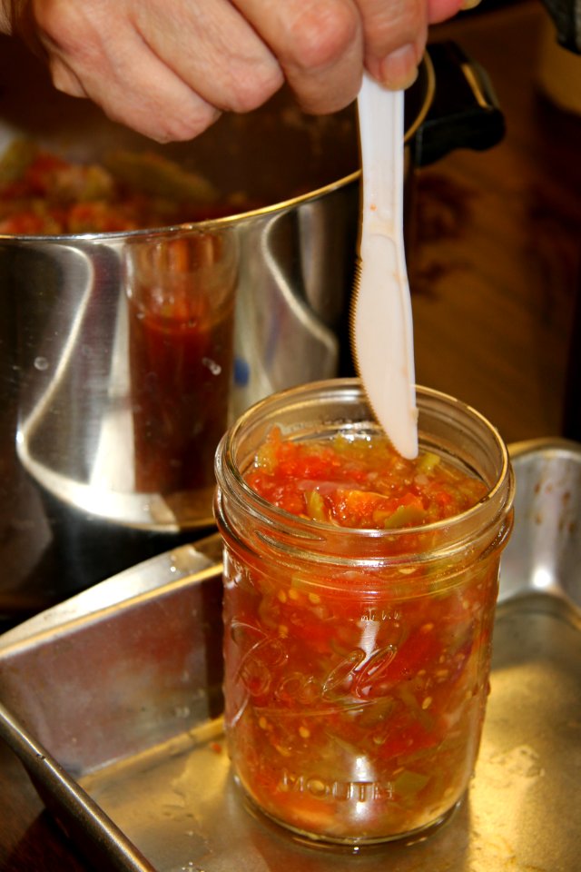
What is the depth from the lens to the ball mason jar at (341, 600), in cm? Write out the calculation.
Opposite edges: (352, 378), (352, 847)
True size across the line of sight: about 13.1 cm
Size in pixels = 847 - 378 = 469 px
Focal length: about 2300 px
Distance from the camera = focal length * true size / size in pixels = 2300 * 13.1 / 469 = 64.2 cm
